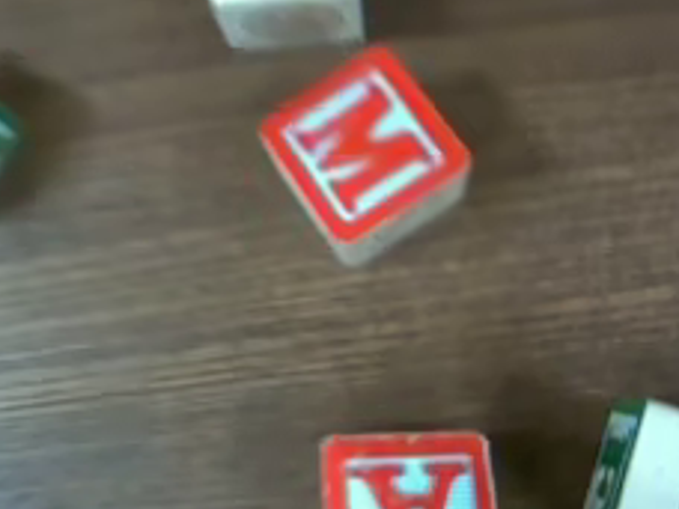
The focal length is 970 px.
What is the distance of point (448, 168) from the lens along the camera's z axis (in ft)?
0.633

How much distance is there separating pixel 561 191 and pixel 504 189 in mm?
12

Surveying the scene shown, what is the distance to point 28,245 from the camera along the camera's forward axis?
0.743ft

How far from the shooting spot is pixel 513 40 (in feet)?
0.746

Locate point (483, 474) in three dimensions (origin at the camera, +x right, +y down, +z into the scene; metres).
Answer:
(0.025, 0.039, 0.183)

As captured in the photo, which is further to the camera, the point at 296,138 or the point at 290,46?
the point at 290,46

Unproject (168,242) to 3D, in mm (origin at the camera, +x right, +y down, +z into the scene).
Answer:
(-40, -3, 225)

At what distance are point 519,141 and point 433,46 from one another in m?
0.029

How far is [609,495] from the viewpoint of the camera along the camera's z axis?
0.192 metres

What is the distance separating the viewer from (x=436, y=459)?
18.4 cm

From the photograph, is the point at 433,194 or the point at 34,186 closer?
the point at 433,194

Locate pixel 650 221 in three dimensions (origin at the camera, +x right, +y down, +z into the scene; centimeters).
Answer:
(6.4, -0.7, 22.0)

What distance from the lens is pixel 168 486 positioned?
0.708ft

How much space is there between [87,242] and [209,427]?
0.052m

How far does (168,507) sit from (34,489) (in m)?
0.032

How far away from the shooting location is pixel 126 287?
22.3 cm

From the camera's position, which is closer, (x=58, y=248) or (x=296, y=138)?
(x=296, y=138)

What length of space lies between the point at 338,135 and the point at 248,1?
0.036m

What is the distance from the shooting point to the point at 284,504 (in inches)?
8.44

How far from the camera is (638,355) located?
8.50 inches

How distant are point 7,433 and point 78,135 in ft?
0.242
